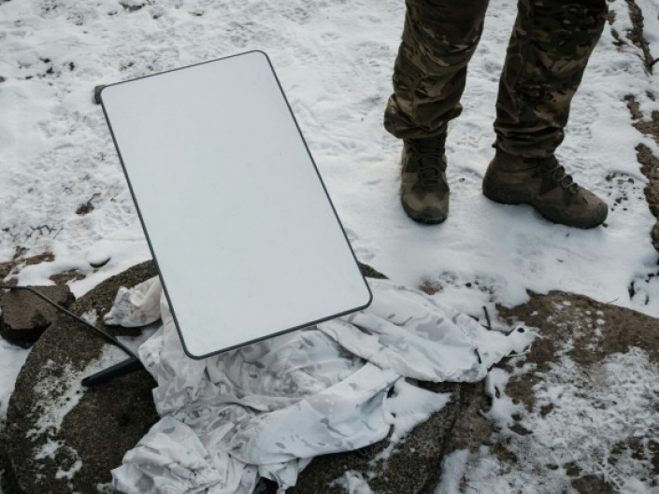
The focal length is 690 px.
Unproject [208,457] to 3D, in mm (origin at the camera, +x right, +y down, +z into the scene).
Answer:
(-325, 566, 1851)

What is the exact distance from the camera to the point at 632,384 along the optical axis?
2284mm

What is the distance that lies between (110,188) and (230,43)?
3.70 ft

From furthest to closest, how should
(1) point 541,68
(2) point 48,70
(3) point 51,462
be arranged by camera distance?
(2) point 48,70 > (1) point 541,68 > (3) point 51,462

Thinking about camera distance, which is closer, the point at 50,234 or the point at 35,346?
the point at 35,346

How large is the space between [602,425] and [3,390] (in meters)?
1.96

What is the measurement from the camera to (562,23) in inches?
90.5

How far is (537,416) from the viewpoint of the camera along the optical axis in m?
2.21

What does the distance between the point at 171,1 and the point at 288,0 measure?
0.65 meters

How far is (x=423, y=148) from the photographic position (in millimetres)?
2769

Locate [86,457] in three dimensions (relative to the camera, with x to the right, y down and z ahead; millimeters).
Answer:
(-690, 597, 1945)

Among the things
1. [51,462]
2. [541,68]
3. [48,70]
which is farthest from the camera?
[48,70]

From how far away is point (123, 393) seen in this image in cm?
208

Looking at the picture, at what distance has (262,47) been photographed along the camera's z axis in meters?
3.59

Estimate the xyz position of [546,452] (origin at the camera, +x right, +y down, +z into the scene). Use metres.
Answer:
(0.67, 0.63, 2.14)

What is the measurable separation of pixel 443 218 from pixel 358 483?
123 centimetres

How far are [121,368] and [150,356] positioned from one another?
0.11 metres

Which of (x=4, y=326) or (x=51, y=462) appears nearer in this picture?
(x=51, y=462)

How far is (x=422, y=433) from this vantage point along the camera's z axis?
6.55 feet

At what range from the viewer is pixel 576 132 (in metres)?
3.16

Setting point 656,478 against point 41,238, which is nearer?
point 656,478

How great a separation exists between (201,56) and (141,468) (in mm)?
2302

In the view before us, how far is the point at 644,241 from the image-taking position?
274cm
